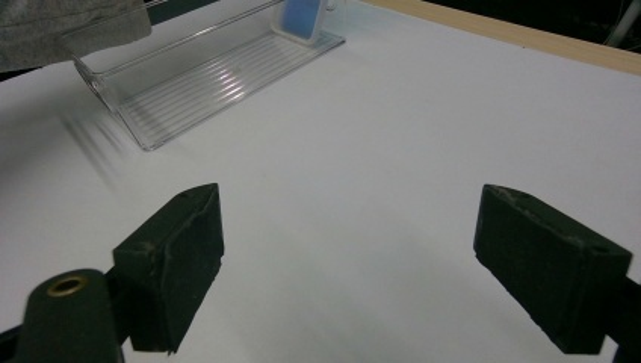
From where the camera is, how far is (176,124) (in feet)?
0.97

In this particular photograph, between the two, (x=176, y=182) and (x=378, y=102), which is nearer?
(x=176, y=182)

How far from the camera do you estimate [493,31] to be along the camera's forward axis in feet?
1.35

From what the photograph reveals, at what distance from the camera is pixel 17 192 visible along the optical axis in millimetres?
252

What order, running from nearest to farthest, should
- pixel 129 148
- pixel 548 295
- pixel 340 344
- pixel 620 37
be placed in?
pixel 548 295, pixel 340 344, pixel 129 148, pixel 620 37

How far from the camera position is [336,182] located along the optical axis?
9.34 inches

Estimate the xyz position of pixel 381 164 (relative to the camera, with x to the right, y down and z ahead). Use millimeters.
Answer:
(46, -13, 246)

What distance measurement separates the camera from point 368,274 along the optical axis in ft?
0.62

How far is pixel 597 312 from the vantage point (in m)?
0.07

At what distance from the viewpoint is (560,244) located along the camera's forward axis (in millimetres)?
68

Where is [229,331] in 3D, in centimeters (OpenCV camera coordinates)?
(-4.8, 8.0, 17.3)

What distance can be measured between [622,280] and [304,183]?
0.19 m

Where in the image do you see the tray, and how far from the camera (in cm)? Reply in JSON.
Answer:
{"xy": [204, 74], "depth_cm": 35.0}

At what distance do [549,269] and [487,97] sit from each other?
0.26 meters

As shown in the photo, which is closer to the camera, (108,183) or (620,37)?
(108,183)

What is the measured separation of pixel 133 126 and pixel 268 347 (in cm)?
21.3

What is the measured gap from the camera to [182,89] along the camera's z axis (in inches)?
13.12

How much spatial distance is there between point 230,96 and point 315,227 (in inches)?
6.92
